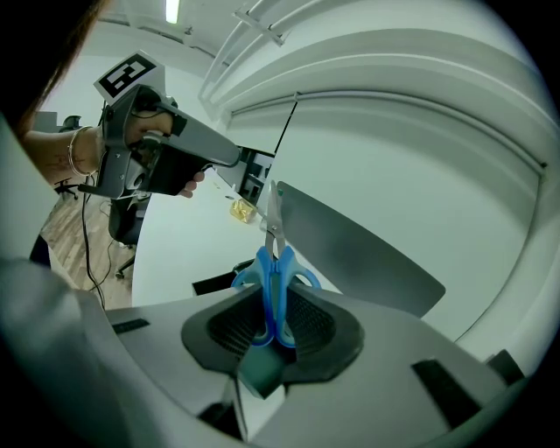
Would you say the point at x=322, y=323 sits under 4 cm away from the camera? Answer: No.
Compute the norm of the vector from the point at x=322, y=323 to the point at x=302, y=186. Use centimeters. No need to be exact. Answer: 93
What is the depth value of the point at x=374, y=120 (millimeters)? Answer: 554
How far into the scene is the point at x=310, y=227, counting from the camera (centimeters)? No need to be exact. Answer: 56
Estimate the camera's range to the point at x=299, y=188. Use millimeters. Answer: 943
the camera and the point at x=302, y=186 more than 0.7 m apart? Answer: Yes.
